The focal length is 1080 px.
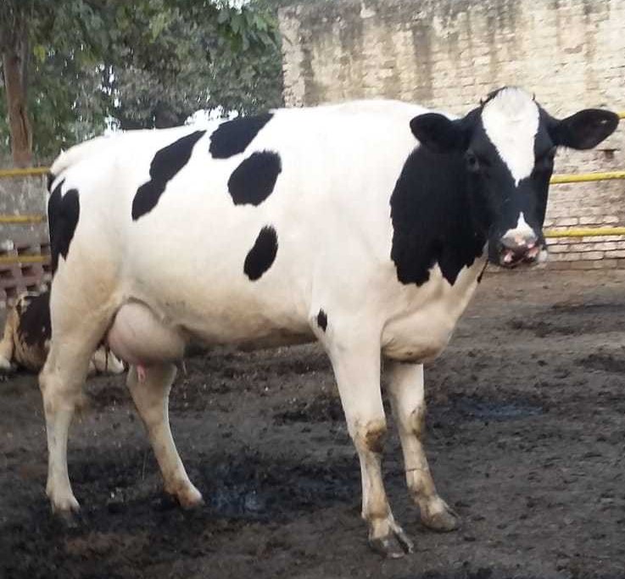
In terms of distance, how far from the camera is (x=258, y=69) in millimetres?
15164

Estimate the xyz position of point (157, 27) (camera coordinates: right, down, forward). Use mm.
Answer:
(-1395, -2355, 9688)

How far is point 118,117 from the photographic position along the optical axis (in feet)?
108

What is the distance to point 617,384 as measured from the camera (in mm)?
6719

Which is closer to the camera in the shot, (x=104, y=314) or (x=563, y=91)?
(x=104, y=314)

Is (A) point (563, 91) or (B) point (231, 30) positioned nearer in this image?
(B) point (231, 30)

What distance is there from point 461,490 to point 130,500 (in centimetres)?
150

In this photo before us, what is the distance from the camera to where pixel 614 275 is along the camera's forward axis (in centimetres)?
1350

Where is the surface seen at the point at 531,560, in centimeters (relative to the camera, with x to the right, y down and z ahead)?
(77, 95, 379)

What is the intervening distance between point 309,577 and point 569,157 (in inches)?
456

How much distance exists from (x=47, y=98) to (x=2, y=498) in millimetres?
13097

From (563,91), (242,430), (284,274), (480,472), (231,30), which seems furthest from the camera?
(563,91)

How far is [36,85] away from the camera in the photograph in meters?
17.1

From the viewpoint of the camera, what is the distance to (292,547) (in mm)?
4133

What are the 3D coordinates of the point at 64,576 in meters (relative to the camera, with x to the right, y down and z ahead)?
(-0.90, 1.05, 3.94)

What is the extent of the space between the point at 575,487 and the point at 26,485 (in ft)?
8.52

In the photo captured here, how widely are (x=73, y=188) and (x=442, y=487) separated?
2.14m

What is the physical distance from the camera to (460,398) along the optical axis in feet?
21.7

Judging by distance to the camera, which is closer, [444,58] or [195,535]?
[195,535]

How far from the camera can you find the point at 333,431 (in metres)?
5.94

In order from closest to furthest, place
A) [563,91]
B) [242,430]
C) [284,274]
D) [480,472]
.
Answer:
1. [284,274]
2. [480,472]
3. [242,430]
4. [563,91]

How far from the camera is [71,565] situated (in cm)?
408

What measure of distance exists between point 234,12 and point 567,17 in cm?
690
